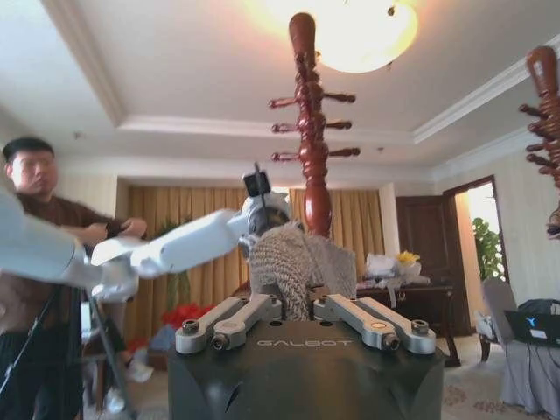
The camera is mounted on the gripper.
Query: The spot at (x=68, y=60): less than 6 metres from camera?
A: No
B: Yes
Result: B
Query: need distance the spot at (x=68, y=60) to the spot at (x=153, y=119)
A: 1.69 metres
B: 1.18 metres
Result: B
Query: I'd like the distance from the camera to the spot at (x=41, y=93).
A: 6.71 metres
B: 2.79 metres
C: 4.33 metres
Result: B
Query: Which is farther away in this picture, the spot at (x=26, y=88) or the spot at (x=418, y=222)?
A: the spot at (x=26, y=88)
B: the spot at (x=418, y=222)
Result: B
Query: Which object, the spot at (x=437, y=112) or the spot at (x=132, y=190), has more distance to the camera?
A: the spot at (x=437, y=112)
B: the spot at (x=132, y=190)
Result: B
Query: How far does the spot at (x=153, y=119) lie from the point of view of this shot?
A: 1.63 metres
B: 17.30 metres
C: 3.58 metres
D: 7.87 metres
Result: C
